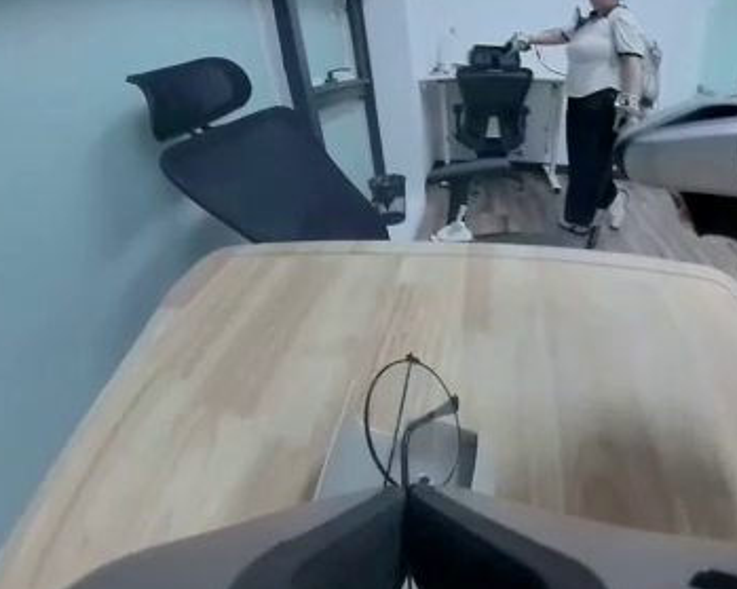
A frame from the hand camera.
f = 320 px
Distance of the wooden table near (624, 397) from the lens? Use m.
0.185
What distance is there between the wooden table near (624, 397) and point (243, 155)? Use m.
0.762
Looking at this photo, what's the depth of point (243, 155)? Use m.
0.660
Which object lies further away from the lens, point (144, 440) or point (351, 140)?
point (351, 140)
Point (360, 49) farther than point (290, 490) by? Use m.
1.446
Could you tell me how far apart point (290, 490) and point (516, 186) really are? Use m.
2.698
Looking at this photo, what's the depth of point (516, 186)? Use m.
2.363
